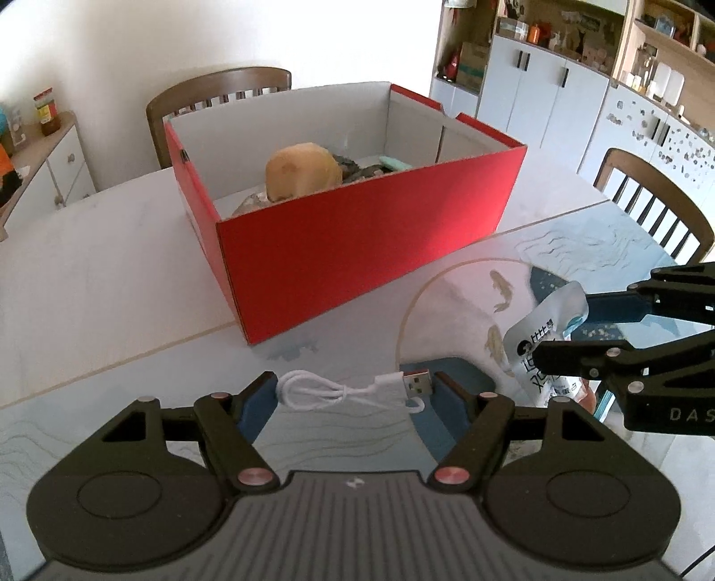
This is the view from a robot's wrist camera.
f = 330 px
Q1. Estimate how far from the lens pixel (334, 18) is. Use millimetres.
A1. It's about 805mm away.

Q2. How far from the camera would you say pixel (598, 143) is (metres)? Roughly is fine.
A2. I'd say 1.49m.

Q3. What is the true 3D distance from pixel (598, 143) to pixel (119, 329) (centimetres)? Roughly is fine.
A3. Straight line: 234cm.

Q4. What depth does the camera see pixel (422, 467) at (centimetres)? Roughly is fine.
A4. About 18cm from the camera.

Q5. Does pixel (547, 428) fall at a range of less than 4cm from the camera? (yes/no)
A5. no

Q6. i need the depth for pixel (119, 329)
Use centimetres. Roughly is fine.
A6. It's about 23cm away.

